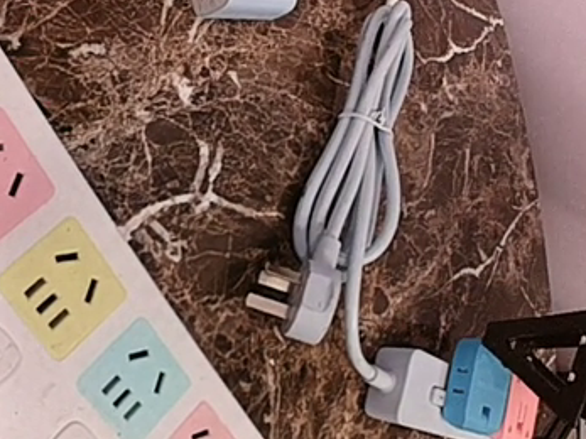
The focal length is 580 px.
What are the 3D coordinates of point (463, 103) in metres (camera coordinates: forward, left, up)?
(0.432, -0.132, 0.091)

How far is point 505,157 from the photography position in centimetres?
48.4

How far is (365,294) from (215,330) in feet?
0.358

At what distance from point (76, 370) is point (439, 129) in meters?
0.311

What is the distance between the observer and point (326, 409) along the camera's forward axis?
298 mm

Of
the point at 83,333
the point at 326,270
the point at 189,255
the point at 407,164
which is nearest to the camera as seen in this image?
the point at 83,333

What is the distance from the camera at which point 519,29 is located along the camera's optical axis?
0.568 metres

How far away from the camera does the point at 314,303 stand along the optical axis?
0.254 metres

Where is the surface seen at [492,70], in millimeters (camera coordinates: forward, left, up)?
(483, -176, 134)

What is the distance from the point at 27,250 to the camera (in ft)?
0.528

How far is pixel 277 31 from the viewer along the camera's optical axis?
0.290m

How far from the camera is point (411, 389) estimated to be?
1.020 feet

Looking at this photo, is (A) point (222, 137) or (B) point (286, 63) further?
(B) point (286, 63)

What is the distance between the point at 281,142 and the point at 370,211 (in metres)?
0.056

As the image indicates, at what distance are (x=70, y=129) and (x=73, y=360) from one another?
0.088 meters

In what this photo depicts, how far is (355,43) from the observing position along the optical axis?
1.108 ft

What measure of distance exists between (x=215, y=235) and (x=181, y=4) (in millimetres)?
106

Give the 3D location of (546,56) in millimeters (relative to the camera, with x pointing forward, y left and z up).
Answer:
(559, -267, 176)

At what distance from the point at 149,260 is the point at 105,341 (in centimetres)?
5.5

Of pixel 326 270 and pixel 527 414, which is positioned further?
pixel 527 414

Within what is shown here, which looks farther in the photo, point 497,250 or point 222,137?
point 497,250

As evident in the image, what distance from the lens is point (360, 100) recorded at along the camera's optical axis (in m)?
0.301

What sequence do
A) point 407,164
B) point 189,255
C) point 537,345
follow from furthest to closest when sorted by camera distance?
point 407,164 > point 537,345 > point 189,255
